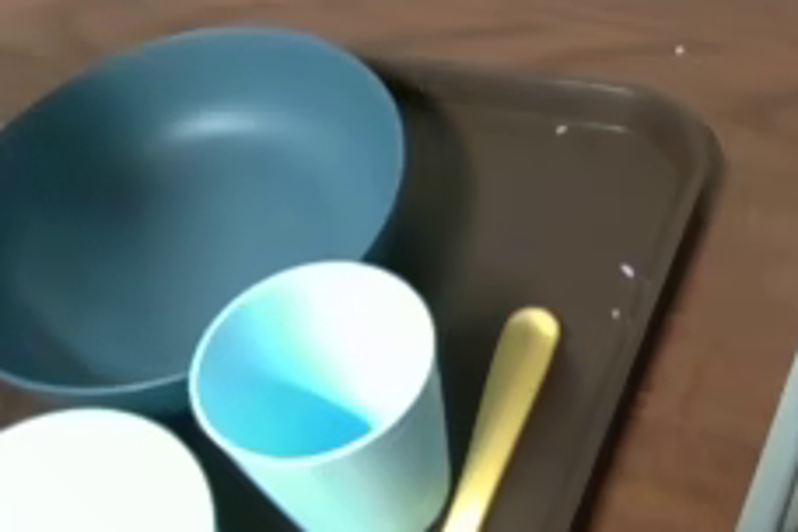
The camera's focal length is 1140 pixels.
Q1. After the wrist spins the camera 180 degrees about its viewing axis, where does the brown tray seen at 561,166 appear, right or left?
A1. left

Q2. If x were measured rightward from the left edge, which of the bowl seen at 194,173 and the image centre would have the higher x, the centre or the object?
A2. the centre

